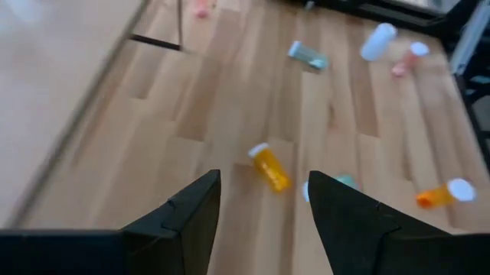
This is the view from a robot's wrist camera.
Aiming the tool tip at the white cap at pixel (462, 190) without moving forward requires 24.9 cm to the right and 10.4 cm down.
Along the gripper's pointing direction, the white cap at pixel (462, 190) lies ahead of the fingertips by 16.2 cm.
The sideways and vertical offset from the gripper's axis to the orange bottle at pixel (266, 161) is 1.4 cm to the right and 7.9 cm down.
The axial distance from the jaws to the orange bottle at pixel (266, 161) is 19.3 cm.
